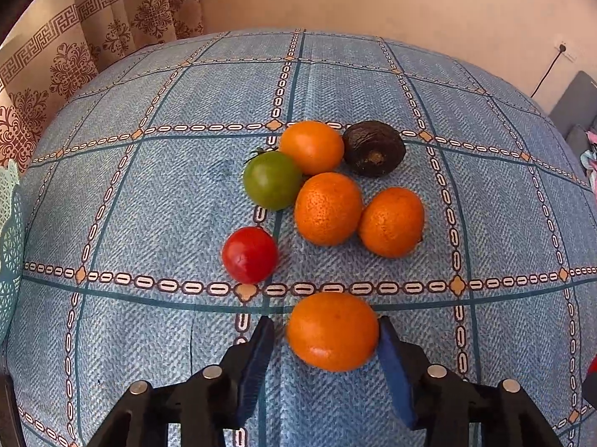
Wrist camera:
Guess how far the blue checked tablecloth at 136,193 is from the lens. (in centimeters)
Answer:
About 14.6 centimeters.
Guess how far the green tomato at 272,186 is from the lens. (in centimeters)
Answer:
About 13.3 centimeters.
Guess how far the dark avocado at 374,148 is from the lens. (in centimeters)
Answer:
About 14.9 centimeters.
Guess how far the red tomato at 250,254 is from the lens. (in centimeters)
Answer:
About 12.1 centimeters.
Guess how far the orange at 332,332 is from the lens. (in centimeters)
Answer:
About 10.4 centimeters.
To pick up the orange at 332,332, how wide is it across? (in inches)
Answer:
About 1.6 inches.
